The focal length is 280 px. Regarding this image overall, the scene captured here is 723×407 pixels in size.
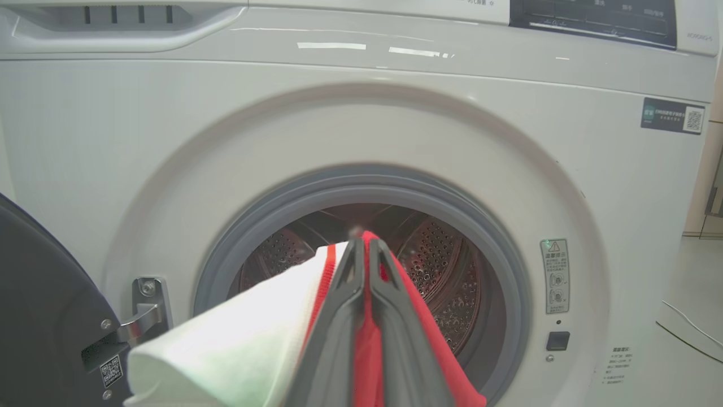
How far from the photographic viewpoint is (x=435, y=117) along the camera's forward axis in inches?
8.16

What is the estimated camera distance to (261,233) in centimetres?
22.3

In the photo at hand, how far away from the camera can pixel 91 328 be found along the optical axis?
0.562 feet

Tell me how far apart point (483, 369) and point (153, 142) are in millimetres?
341

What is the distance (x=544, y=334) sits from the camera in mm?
253

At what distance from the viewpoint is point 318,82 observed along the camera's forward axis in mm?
192

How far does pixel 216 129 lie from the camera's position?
0.19 m

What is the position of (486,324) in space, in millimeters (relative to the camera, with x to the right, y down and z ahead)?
(118, 119, 263)

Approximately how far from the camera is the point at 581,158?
0.676ft

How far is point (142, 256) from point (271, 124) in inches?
5.87

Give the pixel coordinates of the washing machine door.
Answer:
(34, 316)

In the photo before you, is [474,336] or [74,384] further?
[474,336]

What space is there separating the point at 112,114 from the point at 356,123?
0.17 metres

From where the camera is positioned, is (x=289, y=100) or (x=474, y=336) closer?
(x=289, y=100)

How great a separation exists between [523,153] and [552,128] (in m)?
0.03

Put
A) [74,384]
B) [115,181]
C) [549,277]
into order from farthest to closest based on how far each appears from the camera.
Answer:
[549,277] → [115,181] → [74,384]

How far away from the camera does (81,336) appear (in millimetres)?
164

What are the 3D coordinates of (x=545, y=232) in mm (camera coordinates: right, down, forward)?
(153, 28, 232)
